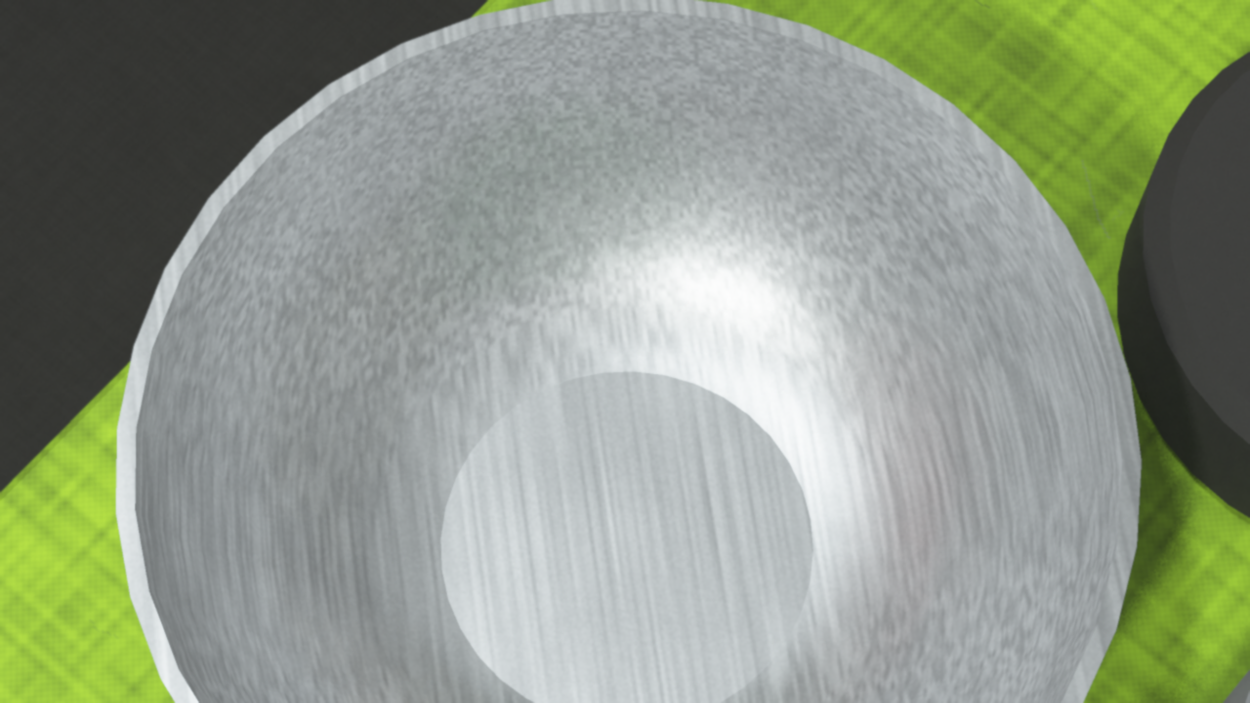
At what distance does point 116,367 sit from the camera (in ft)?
4.31

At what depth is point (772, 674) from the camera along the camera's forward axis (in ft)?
1.57

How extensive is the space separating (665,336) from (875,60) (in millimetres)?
69

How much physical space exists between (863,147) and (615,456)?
0.235 feet

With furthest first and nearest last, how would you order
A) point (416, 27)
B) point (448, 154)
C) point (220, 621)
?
point (416, 27) > point (448, 154) > point (220, 621)

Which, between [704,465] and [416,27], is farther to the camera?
[416,27]

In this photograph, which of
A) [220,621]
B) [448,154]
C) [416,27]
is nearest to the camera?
[220,621]

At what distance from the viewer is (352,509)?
1.592 feet

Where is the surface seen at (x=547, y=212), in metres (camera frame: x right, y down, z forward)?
(-0.014, -0.025, 0.496)

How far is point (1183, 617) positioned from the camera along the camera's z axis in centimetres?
48.8

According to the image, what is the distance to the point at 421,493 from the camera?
1.612ft

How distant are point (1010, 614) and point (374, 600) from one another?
0.11 m

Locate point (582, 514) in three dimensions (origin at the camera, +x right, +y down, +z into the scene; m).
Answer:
(-0.008, 0.029, 0.491)

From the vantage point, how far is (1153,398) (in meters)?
0.49

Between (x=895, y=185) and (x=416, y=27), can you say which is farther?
(x=416, y=27)

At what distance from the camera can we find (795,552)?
488 mm

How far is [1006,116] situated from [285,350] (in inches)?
5.80

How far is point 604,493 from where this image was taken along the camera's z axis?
0.49m

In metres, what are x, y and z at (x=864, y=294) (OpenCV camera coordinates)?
(0.043, -0.010, 0.491)

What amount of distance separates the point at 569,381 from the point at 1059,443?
0.09m

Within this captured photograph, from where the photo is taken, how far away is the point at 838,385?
49.5cm

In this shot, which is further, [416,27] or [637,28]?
[416,27]

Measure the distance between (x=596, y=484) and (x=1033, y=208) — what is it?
3.73 inches
